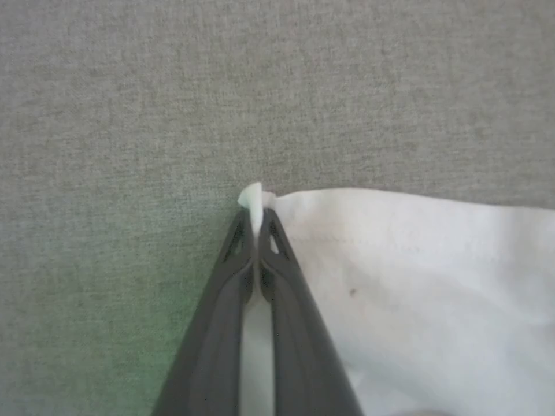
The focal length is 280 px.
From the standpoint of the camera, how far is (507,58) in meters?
0.122

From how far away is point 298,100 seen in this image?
0.113 metres

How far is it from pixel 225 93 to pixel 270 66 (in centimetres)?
2.1

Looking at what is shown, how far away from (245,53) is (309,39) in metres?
0.027

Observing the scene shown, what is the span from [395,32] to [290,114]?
5.5 centimetres

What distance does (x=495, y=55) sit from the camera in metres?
0.122

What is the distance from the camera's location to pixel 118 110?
0.101m

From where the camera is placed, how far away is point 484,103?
0.121 m

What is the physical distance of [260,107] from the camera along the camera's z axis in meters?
0.111

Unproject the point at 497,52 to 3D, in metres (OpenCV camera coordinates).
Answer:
(0.090, -0.064, 0.122)

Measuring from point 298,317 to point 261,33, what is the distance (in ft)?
0.349

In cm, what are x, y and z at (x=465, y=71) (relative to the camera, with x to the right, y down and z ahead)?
(7.6, -5.6, 12.1)

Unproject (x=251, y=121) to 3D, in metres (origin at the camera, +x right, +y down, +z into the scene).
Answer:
(-0.010, -0.034, 0.110)

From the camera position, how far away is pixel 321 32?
11.5 centimetres

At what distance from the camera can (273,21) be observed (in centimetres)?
11.4

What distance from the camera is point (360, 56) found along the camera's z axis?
117mm
